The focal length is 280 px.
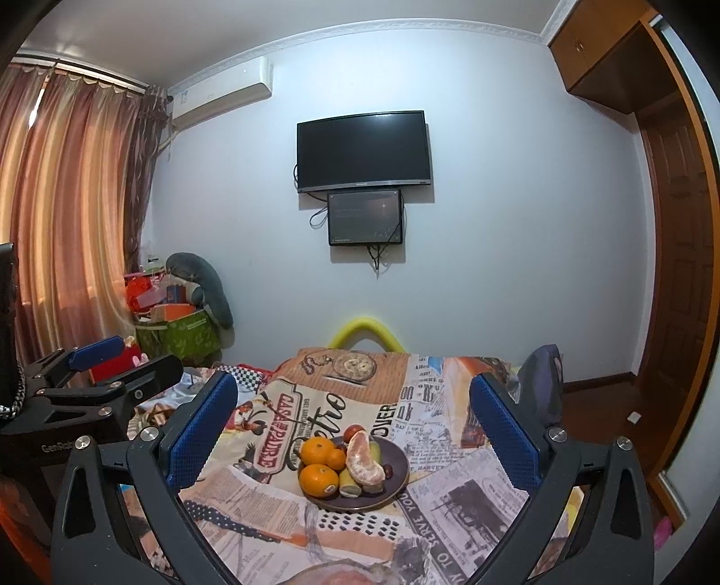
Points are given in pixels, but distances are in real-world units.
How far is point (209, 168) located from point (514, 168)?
6.375 ft

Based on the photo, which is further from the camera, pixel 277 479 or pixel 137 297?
pixel 137 297

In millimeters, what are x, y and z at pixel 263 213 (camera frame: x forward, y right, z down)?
(1578, -541, -510)

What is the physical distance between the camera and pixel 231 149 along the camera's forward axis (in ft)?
5.065

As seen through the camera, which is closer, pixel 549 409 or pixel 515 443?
pixel 515 443

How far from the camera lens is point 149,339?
4.496ft

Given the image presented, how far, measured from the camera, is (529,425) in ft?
0.253

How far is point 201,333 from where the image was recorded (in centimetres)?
156.8

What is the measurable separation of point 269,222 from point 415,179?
0.872 m

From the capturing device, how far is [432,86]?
4.043ft

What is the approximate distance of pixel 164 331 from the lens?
133.7cm

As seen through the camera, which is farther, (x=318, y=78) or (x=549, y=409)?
(x=318, y=78)

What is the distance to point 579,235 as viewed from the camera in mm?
1219

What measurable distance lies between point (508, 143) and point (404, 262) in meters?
0.950

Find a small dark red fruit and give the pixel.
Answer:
(388, 471)

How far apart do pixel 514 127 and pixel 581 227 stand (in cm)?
71.1

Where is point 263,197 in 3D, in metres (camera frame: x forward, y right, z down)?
(1.559, -0.537, -0.610)

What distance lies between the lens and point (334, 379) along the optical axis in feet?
2.436
